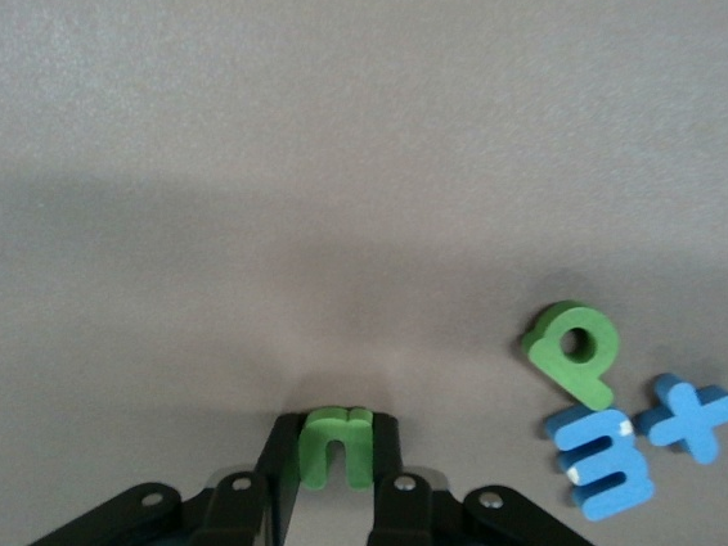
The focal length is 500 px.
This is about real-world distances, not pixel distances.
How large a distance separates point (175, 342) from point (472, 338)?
0.091 metres

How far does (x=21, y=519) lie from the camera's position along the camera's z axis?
16.1 cm

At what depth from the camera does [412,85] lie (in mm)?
140

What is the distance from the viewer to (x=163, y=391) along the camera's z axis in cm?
15.4

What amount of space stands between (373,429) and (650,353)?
9.1cm

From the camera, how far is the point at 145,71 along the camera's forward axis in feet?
0.449

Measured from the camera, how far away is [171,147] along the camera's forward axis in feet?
0.462

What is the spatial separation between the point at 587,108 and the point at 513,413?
0.312 feet

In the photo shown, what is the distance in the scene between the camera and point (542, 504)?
166mm

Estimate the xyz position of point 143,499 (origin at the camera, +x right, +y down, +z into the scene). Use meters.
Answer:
(-0.049, 0.050, 0.109)

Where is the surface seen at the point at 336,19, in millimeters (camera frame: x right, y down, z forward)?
(-8, -69, 136)

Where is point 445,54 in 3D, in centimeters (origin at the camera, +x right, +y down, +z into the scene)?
(2.3, -6.1, 13.8)

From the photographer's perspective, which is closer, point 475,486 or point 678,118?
point 678,118

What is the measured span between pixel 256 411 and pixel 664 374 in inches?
5.13

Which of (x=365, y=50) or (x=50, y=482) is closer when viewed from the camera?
(x=365, y=50)

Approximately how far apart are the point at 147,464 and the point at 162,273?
2.48 inches

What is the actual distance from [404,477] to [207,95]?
0.373 ft

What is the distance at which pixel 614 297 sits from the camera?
15.3 cm

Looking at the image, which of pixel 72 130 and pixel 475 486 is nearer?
pixel 72 130

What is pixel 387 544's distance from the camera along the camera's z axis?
0.089 m

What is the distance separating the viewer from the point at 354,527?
0.540 feet
